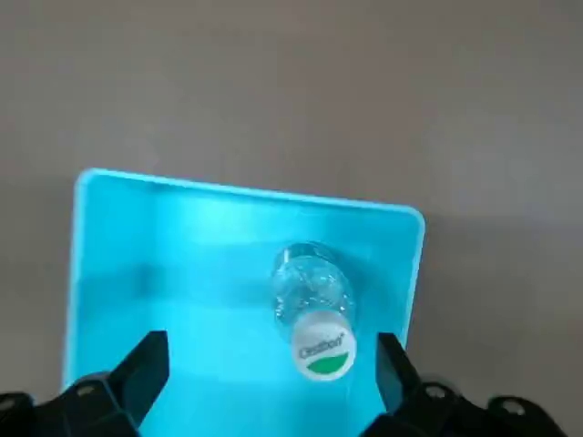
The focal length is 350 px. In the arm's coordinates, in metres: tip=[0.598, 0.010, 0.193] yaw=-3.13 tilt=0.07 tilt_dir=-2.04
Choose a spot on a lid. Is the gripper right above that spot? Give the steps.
Lid: at (322, 341)
Where the gripper would land: (279, 281)
Gap right in the image ≈ 0.023 m
Gap up in the image ≈ -0.008 m
Image right, in the arm's axes = (cos(yaw), sin(yaw)) = (cos(-3.13), sin(-3.13)) = (-1.000, -0.012)
Image up, in the arm's axes = (-sin(yaw), cos(yaw)) = (0.012, -1.000)
Move = gap right × image right + gap up × image up = 0.023 × (-1.000, -0.012) + (-0.008) × (0.012, -1.000) = (-0.023, 0.008) m
New position = tip + move = (0.598, 0.010) + (-0.023, 0.008) = (0.575, 0.018) m
Distance to move = √((-0.023)² + 0.008²) = 0.024 m
Lined up (within 0.02 m)? 0.024 ≥ 0.02, so no
